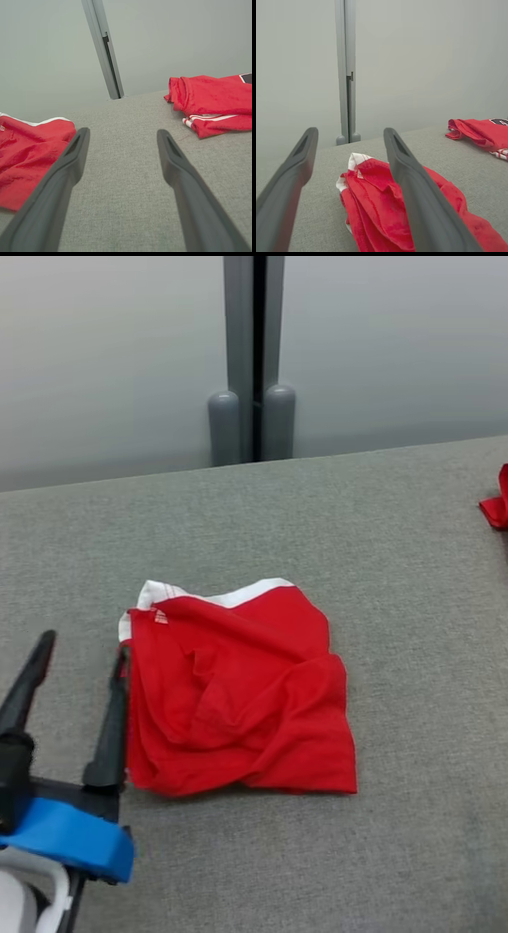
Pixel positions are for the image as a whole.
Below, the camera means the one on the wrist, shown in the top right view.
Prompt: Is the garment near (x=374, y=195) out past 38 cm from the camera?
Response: no

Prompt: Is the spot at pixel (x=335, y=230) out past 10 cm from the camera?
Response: yes

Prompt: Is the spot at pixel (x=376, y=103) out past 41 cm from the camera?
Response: yes

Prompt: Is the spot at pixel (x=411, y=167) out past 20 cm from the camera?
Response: no

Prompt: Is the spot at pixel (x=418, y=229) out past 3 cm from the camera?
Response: yes

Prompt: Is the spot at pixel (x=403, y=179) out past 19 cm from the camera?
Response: no

